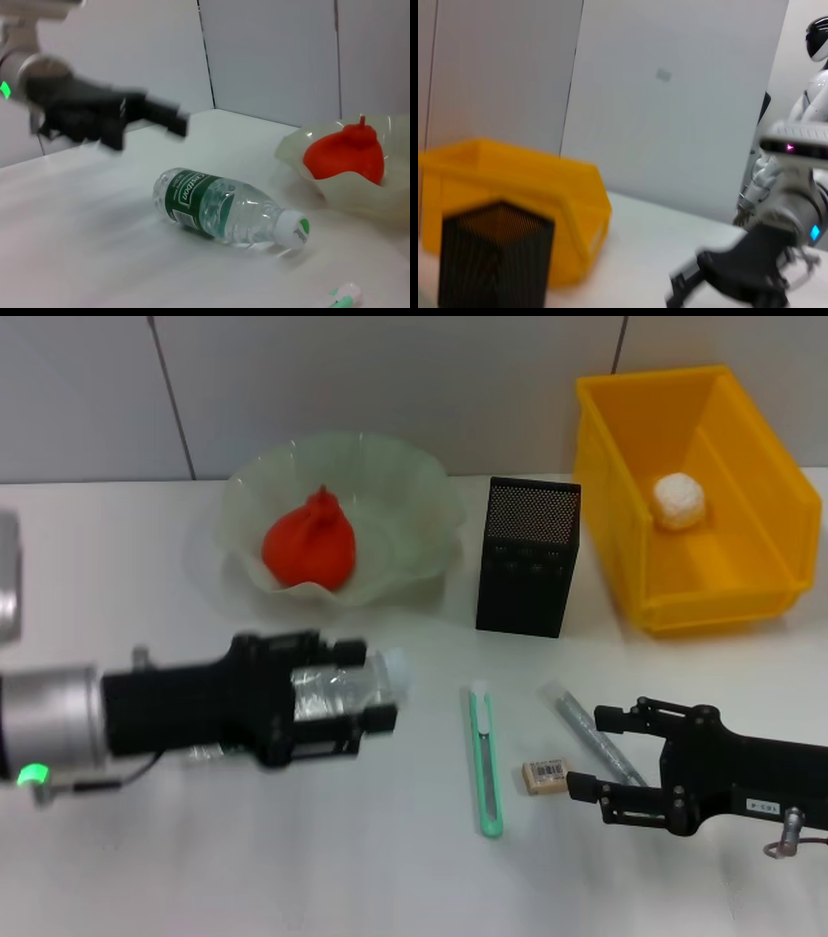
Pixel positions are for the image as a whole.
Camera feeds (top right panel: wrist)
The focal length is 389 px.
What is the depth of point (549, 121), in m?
0.796
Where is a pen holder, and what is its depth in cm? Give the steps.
Location: (495, 257)
Edges: (441, 253), (550, 258)
Size in the image = sqrt((550 - 441)^2 + (258 - 253)^2) = 109 px
True size ≈ 9.5 cm
Distance = focal length * true size / size in the image = 389 * 9.5 / 109 = 33.9 cm
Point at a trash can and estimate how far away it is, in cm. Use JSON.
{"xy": [521, 186], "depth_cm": 42.9}
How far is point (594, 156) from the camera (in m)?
0.866
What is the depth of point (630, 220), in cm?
70.7
